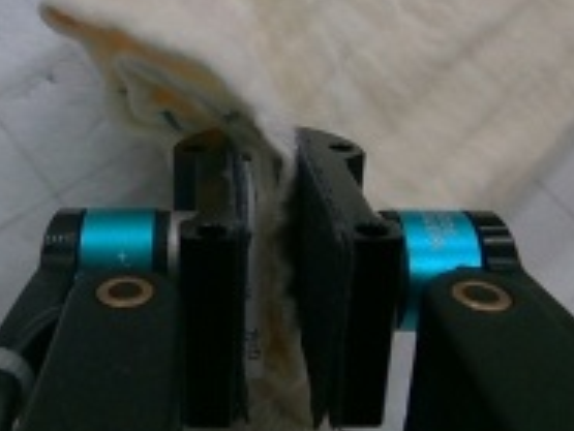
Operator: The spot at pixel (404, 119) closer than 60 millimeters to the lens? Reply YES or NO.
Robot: NO
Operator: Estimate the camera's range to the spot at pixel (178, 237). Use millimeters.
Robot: Estimated at 79 millimeters.
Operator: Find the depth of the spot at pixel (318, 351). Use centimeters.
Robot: About 8.7 centimeters.
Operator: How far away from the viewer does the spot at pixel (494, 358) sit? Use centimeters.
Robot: Estimated at 6.5 centimeters.
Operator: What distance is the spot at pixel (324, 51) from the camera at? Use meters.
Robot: Roughly 0.130 meters.
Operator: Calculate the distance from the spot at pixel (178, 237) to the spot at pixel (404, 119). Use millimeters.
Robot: About 63 millimeters.
